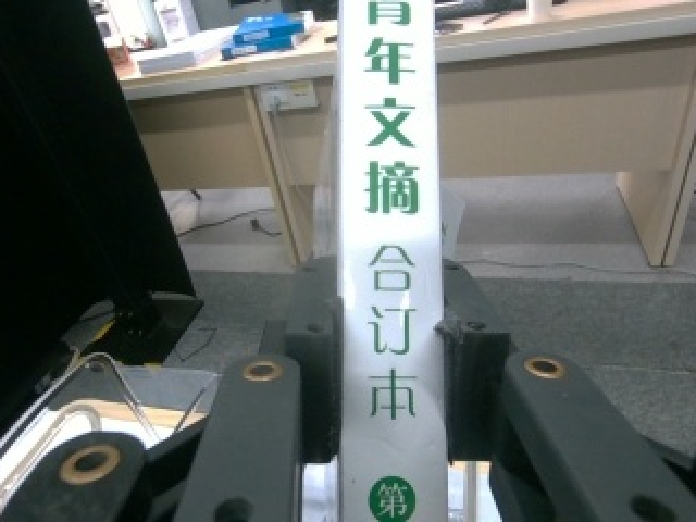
Prompt: how far away is the surface at x=216, y=194 from the camera in this shot
Write numbers in words.
Response: two hundred forty-two centimetres

Prompt: Of the surface at x=249, y=296 and the surface at x=403, y=85, which is a longer way from the camera?
Response: the surface at x=249, y=296

Prompt: farther from camera: the surface at x=631, y=394 than the surface at x=651, y=196?
Response: no

Prompt: I need to know if the surface at x=88, y=322 is closer than 400 centimetres to the camera.
Response: yes

Prompt: In this photo, does the surface at x=573, y=238 lie less than 70 centimetres from the point the shot was taken from?
Response: no

